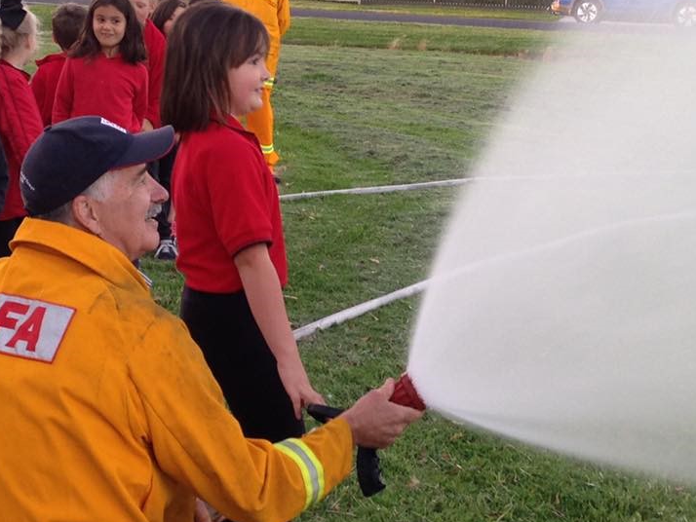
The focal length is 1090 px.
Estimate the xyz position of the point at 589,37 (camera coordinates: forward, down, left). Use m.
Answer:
(19.32, -3.92, -4.22)

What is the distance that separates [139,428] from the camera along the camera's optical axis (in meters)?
2.05

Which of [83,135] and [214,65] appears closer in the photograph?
[83,135]

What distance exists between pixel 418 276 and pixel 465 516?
3206 millimetres

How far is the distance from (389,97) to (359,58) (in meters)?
5.22

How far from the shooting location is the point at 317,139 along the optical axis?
12.1 meters

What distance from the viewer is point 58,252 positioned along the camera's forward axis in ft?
6.98

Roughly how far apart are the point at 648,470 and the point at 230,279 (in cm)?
219

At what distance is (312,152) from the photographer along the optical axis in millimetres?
11228

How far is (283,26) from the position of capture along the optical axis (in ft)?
33.8

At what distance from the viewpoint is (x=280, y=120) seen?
1319 cm

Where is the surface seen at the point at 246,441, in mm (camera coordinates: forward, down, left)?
(2177, 361, 204)

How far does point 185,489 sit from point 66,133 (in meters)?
0.78

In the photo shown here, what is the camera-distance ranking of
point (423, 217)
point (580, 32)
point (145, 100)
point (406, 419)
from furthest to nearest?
point (580, 32)
point (423, 217)
point (145, 100)
point (406, 419)

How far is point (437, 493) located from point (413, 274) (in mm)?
3060

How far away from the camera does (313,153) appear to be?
440 inches

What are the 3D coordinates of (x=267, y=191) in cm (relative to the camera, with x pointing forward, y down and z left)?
(305, -19, 22)

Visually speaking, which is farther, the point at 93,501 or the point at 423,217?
the point at 423,217

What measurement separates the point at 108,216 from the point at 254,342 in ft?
3.20

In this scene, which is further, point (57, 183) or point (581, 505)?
point (581, 505)

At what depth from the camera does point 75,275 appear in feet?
6.95

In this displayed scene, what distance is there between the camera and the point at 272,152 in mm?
9386

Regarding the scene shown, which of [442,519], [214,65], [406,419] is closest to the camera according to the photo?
[406,419]
